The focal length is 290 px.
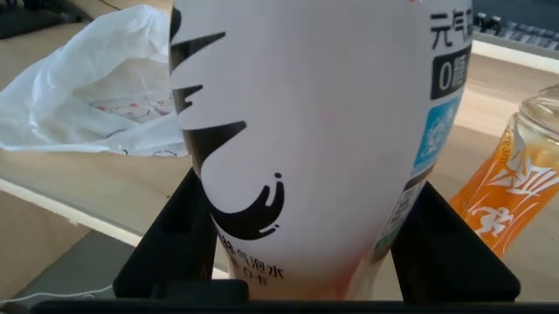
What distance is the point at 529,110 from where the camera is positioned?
244 mm

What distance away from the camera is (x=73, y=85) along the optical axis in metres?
0.406

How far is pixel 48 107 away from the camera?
1.163 ft

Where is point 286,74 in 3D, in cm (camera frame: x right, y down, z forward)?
(0.1, -1.6, 5.4)

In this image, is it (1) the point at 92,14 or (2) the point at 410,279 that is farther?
(1) the point at 92,14

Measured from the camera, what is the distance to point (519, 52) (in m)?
0.420

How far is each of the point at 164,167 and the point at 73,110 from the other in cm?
16.7

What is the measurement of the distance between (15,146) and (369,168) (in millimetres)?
374

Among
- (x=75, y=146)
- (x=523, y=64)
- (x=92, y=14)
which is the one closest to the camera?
(x=75, y=146)

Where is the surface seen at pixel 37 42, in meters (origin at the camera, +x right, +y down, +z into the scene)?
(-0.502, -0.242, 0.590)

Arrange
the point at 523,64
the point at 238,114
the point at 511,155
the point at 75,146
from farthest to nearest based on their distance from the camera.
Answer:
the point at 523,64 > the point at 75,146 > the point at 511,155 > the point at 238,114

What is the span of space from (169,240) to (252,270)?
0.026m

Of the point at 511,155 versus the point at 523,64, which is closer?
the point at 511,155

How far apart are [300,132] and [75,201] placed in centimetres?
31.9

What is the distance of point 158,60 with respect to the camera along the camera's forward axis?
542 mm

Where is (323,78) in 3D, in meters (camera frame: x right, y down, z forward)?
(0.008, -0.015, 0.054)

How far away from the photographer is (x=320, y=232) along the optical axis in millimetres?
70

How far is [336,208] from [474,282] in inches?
1.42

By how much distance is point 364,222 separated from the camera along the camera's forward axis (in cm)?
7.0

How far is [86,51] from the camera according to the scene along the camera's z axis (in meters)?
0.424

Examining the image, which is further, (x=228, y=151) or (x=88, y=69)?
(x=88, y=69)

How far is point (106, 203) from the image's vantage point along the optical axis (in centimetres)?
29.6

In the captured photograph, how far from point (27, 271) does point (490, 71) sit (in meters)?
1.521
